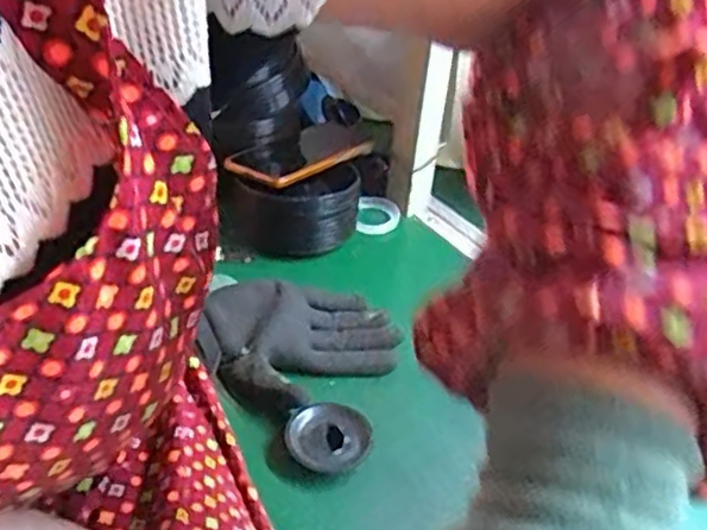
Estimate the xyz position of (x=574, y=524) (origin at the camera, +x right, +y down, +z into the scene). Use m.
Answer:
(0.060, 0.070, 0.206)

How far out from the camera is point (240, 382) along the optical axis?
1.896 ft

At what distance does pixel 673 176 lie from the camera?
0.759 feet

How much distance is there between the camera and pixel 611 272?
21.1 centimetres

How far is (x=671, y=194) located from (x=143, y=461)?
0.284m

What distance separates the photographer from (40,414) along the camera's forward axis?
0.714 feet

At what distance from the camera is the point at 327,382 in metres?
0.588

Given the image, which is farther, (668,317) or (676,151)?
(676,151)

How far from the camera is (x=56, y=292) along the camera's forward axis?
7.86 inches

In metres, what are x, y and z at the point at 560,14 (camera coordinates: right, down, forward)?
(0.067, -0.081, 0.248)

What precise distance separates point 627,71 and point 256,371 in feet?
1.315

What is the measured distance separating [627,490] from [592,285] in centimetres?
5.8

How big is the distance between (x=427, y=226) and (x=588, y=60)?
22.52 inches

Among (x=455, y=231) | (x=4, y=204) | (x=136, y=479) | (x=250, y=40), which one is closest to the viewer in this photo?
(x=4, y=204)

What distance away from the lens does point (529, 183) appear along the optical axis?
0.253 metres

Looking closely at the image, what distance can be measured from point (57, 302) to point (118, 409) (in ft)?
0.184

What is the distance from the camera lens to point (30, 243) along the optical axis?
20.1 centimetres

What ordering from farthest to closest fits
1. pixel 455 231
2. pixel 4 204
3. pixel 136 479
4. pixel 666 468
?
pixel 455 231, pixel 136 479, pixel 666 468, pixel 4 204

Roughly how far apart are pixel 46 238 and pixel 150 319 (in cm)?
4.4

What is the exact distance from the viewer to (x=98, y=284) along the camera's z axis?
0.208m

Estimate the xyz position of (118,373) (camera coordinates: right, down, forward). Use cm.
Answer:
(-7.4, 3.4, 23.4)

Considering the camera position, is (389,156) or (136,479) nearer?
(136,479)
